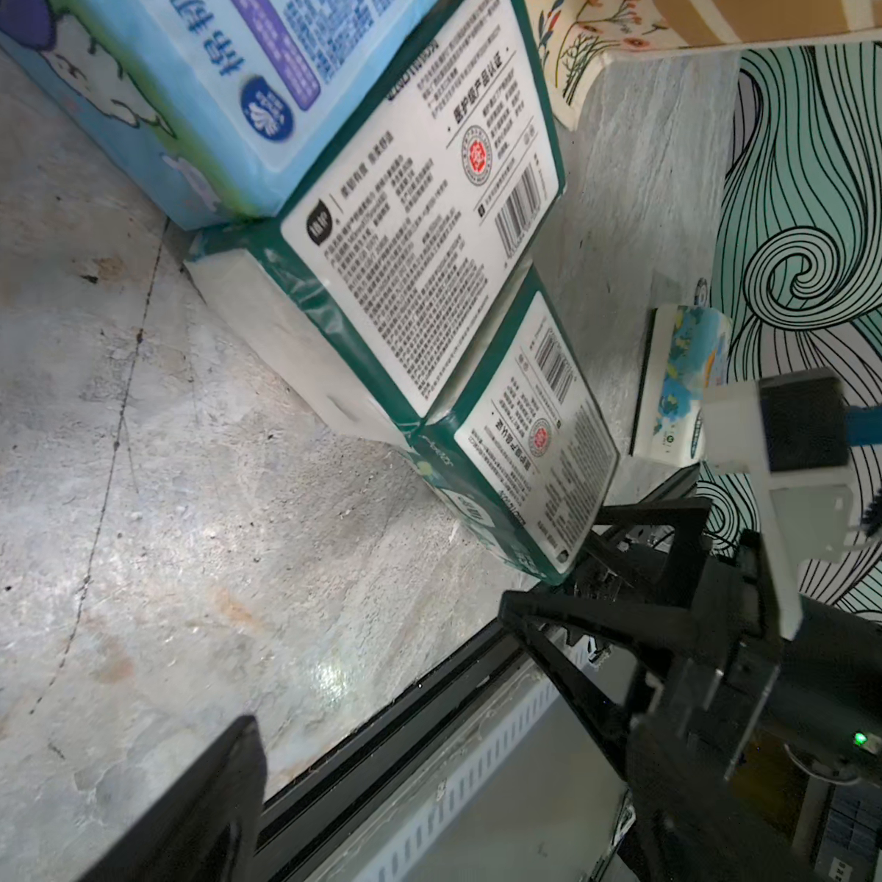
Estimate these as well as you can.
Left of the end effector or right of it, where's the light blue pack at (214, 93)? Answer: left
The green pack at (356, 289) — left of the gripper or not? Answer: yes
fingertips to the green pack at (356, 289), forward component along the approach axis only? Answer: 3.5 inches
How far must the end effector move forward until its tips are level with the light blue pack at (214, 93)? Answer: 2.8 inches
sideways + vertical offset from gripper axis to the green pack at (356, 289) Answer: left by 1.1 inches, then up by 2.4 inches
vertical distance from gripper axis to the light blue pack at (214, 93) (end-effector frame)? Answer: up by 4.1 inches
